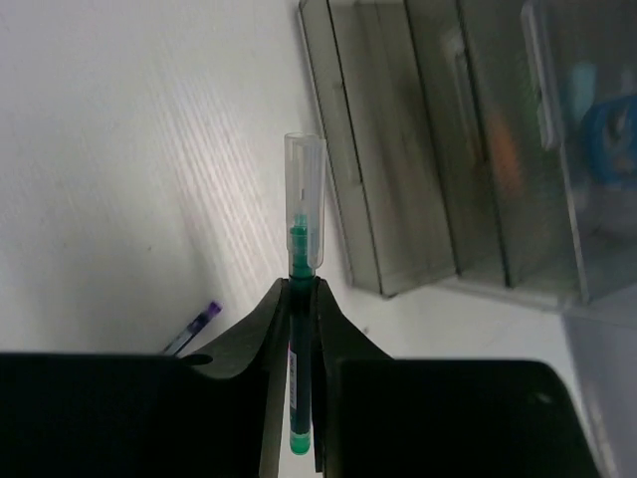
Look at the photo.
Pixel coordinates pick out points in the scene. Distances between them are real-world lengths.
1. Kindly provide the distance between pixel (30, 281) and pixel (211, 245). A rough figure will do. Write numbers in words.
twelve centimetres
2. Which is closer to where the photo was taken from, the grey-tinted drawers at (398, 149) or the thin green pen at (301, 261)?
the thin green pen
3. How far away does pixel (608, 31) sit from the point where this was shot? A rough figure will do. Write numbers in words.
twenty-seven centimetres
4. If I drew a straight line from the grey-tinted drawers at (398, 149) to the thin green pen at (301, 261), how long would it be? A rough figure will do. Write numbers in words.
twenty-four centimetres
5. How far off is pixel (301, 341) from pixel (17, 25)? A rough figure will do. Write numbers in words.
twenty-nine centimetres
